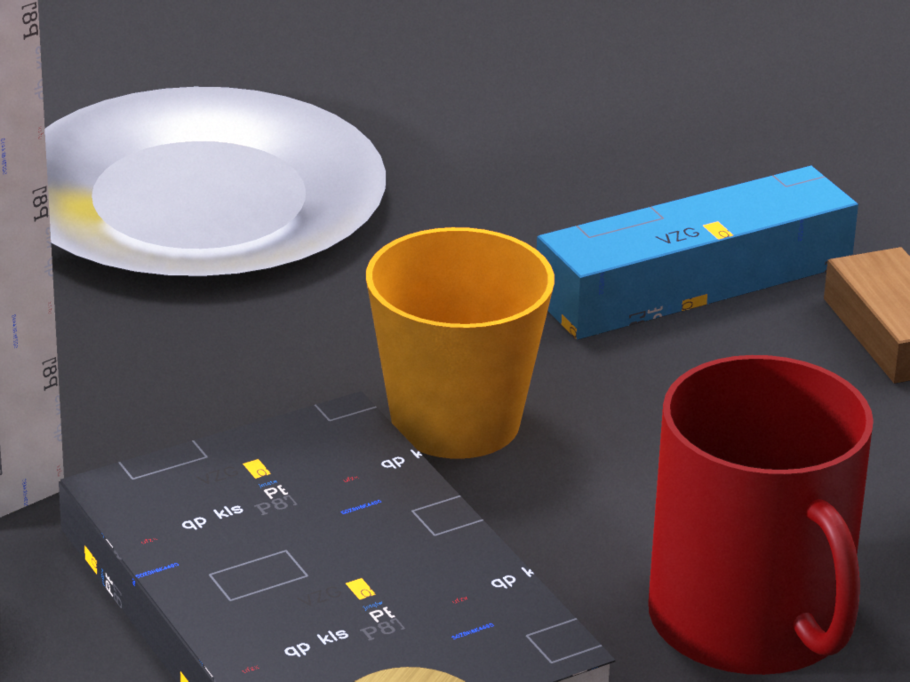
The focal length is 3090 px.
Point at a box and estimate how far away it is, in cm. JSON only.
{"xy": [697, 250], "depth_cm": 159.2}
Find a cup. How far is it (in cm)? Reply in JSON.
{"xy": [458, 365], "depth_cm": 145.2}
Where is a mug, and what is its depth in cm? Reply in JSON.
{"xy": [756, 530], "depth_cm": 131.9}
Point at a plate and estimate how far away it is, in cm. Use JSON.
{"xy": [207, 180], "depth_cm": 170.2}
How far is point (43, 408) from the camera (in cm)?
143.1
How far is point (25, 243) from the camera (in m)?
1.378
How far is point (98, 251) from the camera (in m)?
1.619
